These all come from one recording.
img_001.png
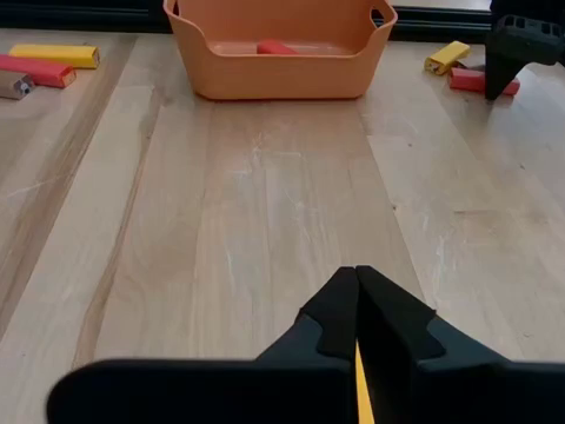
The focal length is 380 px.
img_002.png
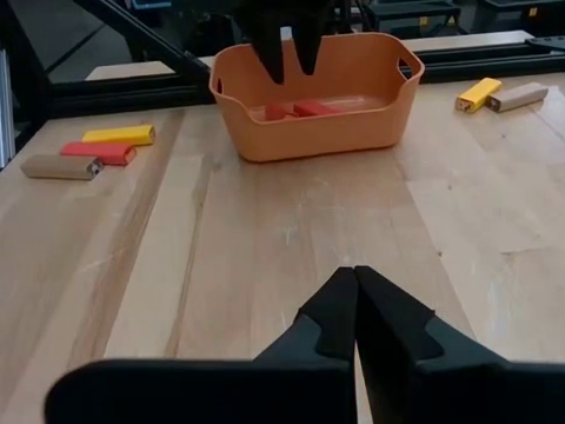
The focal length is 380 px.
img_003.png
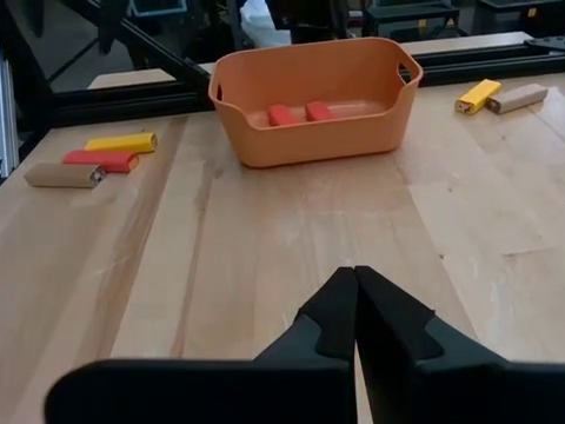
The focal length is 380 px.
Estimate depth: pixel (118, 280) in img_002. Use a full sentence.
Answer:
Pixel (118, 280) in img_002 lies at roughly 11.7 inches from the camera.
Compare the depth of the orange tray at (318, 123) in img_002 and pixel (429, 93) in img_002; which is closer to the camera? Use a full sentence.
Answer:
Looking at the orange tray at (318, 123) in img_002 and pixel (429, 93) in img_002, what sits nearer the lens is the orange tray at (318, 123) in img_002.
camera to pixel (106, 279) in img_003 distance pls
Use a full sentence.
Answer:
The camera's distance to pixel (106, 279) in img_003 comes out to 12.1 inches.
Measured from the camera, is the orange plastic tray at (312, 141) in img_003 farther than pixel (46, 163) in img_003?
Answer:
no
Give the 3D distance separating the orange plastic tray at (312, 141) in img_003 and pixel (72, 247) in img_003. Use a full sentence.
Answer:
A straight line from the orange plastic tray at (312, 141) in img_003 to pixel (72, 247) in img_003 would be 9.1 inches long.
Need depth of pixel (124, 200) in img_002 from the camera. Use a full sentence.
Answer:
Relative to the camera, pixel (124, 200) in img_002 sits at a depth of 14.7 inches.
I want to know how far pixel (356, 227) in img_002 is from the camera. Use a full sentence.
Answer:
The camera sees pixel (356, 227) in img_002 at a depth of 12.1 inches.
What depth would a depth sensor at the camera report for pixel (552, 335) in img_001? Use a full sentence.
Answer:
Pixel (552, 335) in img_001 sits 8.2 inches from the camera.
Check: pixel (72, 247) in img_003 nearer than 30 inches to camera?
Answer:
yes
